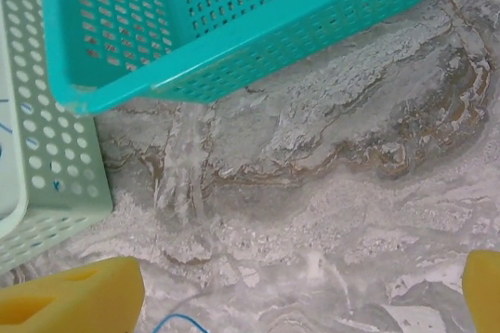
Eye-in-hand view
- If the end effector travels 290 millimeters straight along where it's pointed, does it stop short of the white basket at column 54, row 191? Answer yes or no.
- no
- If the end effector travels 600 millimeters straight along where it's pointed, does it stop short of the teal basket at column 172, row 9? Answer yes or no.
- no
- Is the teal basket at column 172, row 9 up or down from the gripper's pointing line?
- up
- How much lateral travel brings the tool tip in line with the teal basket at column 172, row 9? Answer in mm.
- 113 millimeters to the left
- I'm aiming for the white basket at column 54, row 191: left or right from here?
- left
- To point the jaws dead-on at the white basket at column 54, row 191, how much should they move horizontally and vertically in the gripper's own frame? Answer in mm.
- 164 millimeters to the left, then 65 millimeters down
